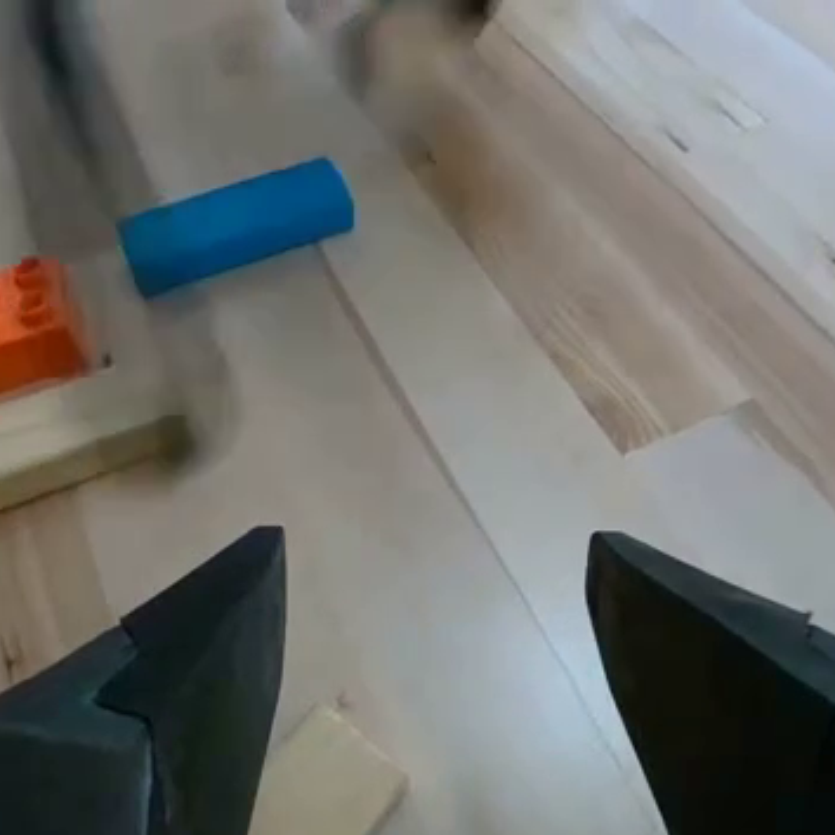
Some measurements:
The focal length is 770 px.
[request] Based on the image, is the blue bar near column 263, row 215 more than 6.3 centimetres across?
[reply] No.
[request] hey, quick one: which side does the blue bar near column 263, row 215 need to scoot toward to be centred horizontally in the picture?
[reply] right
